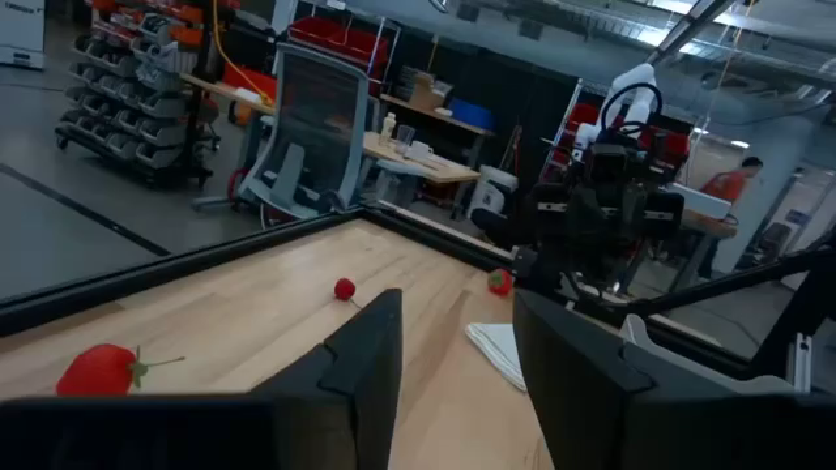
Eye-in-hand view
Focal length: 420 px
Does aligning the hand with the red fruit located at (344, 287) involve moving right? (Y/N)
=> N
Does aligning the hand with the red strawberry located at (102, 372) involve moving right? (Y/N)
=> N
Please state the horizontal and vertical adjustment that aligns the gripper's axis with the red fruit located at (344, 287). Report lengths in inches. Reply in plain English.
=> The in-plane displacement from the gripper axis to the red fruit located at (344, 287) amounts to 4.1 in to the left and 6.8 in down.
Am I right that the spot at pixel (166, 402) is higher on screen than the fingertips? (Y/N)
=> N.
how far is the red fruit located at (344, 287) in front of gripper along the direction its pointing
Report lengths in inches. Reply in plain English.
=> Along the gripper's pointing direction, the red fruit located at (344, 287) lies ahead of the fingertips by 14.1 in.
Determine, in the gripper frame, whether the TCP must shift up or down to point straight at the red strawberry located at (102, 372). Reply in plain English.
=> In the end effector's frame, pointing straight at the red strawberry located at (102, 372) requires the gripper to move down.
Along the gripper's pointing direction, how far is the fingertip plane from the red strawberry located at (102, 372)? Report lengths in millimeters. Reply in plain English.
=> Only counting the approach direction, the red strawberry located at (102, 372) is forward of the fingertip plane by 126 mm.
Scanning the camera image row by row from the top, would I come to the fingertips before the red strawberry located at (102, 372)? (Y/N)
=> Y.
